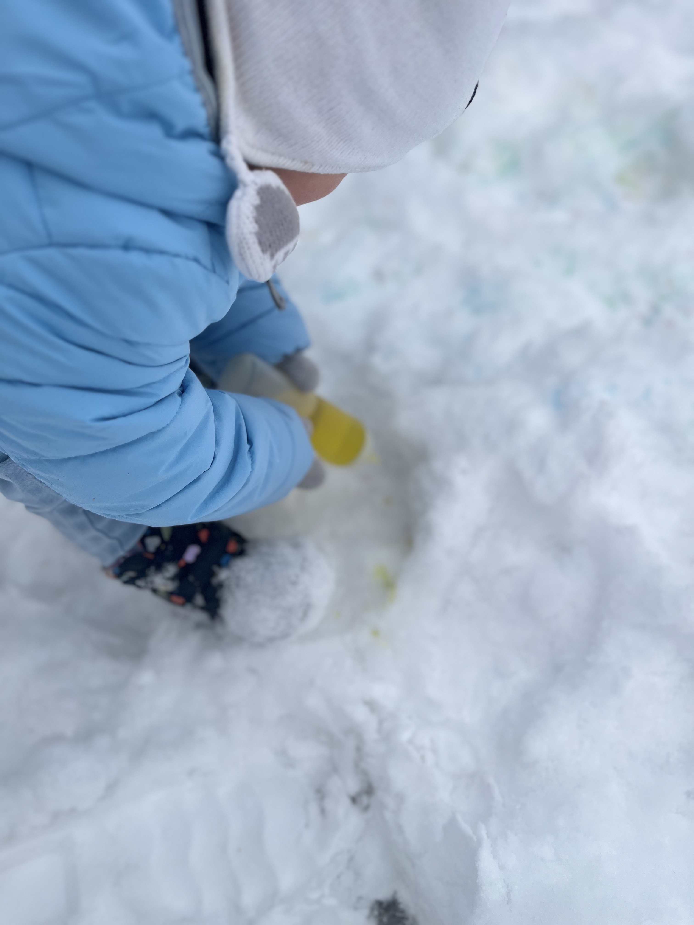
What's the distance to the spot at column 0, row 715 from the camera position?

Roughly 0.644 meters.

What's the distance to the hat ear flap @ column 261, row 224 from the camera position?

Roughly 0.447 meters.

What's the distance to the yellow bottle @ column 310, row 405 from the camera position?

Roughly 0.748 meters.

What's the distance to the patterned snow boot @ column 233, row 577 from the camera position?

Roughly 0.685 meters.

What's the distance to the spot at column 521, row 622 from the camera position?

Roughly 0.655 meters.

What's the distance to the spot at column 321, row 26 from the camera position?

Roughly 0.425 meters.

